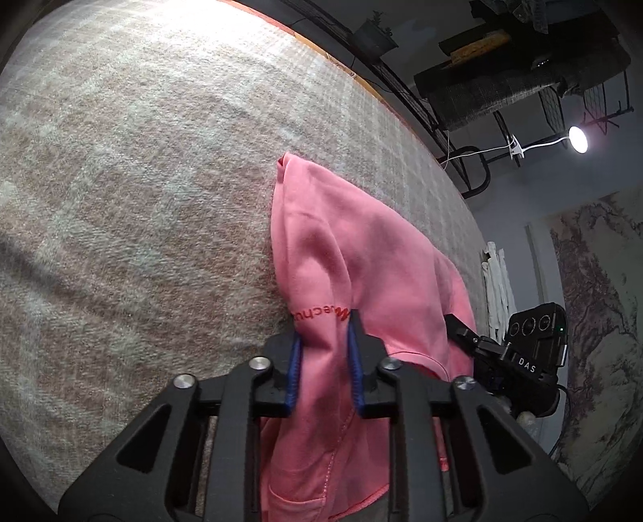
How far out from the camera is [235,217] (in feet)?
0.418

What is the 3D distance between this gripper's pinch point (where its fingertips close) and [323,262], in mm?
34

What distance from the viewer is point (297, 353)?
0.303 ft

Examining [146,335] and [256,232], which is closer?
[146,335]

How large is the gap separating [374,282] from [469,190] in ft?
3.789

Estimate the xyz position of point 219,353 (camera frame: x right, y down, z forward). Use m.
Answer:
(-0.049, 0.047, 0.105)

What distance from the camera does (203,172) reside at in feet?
0.393

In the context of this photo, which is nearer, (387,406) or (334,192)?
(387,406)

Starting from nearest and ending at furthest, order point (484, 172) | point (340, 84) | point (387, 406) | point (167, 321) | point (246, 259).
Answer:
point (387, 406) < point (167, 321) < point (246, 259) < point (340, 84) < point (484, 172)

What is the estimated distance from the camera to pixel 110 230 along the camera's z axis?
8.3 cm

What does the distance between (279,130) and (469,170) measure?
1236 millimetres

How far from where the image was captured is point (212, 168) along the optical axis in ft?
0.408

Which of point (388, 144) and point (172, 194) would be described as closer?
point (172, 194)

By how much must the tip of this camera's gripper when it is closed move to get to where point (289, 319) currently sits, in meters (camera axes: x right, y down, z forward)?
(-0.018, 0.001, 0.004)

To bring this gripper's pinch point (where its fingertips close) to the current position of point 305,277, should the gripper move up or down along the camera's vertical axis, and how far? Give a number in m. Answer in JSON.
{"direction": "up", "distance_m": 0.025}

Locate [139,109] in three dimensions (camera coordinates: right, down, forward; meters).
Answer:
(-0.109, -0.087, 0.097)

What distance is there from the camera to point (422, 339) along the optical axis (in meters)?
0.147

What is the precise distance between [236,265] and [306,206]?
4.7cm

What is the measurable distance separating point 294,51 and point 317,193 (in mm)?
213

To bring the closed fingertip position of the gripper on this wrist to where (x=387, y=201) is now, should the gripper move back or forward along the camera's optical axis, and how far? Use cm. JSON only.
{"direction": "forward", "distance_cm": 10.2}

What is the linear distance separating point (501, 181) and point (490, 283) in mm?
1120

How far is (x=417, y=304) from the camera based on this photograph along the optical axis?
0.153 metres

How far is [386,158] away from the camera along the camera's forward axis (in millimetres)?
259

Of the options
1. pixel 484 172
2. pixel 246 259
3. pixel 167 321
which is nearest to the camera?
pixel 167 321

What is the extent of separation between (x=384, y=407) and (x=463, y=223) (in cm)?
43.9

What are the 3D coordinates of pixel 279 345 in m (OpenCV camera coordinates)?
(-0.017, 0.036, 0.094)

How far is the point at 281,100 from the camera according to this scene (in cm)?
17.4
